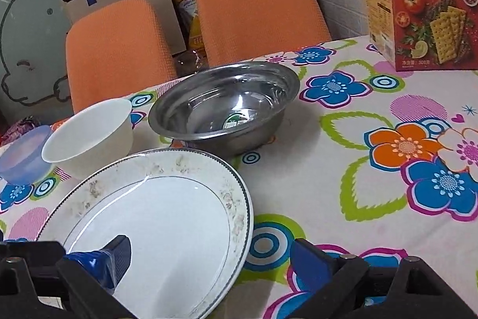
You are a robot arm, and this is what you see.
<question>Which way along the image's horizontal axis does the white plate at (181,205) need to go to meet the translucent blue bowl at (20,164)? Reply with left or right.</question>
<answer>left</answer>
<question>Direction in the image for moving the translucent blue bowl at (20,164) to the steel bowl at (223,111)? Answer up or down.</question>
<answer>up</answer>
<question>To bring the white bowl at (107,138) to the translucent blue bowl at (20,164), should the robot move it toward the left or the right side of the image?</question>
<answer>left</answer>
